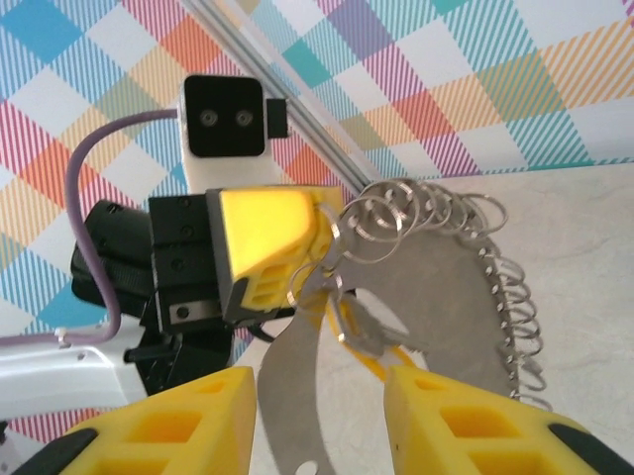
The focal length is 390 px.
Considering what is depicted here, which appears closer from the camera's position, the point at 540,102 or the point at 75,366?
the point at 75,366

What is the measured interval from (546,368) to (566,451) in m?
0.379

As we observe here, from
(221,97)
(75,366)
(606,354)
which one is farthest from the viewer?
(606,354)

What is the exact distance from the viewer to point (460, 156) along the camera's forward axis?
67.1 cm

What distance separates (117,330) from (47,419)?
59.9cm

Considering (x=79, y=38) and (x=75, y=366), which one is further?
(x=79, y=38)

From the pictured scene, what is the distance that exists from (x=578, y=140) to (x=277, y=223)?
531 mm

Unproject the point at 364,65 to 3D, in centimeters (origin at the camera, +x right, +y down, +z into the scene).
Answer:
(8.6, -28.7, 64.3)

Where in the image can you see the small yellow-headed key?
[369, 332]

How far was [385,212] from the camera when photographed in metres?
0.148

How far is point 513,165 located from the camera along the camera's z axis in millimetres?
610

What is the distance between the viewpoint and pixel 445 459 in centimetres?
5.5

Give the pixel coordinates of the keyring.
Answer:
(436, 287)

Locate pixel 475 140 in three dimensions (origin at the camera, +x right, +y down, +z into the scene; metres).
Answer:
(0.262, -0.158, 0.620)

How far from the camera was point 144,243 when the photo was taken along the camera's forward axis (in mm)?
246

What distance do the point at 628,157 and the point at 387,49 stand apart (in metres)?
0.350

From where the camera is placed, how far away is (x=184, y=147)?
0.195 m

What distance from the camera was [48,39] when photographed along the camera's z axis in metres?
0.661

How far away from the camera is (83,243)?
232 mm
